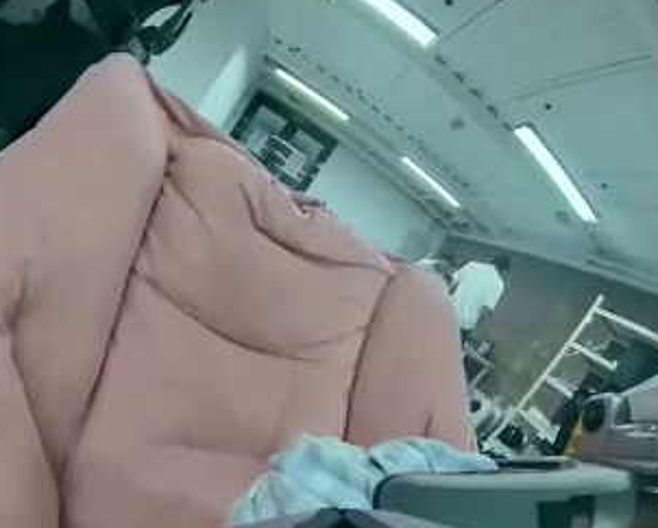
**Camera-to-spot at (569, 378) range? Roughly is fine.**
289 centimeters

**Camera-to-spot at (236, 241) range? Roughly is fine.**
40 centimeters

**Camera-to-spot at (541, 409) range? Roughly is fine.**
284 centimeters

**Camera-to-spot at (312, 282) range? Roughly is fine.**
46 centimeters

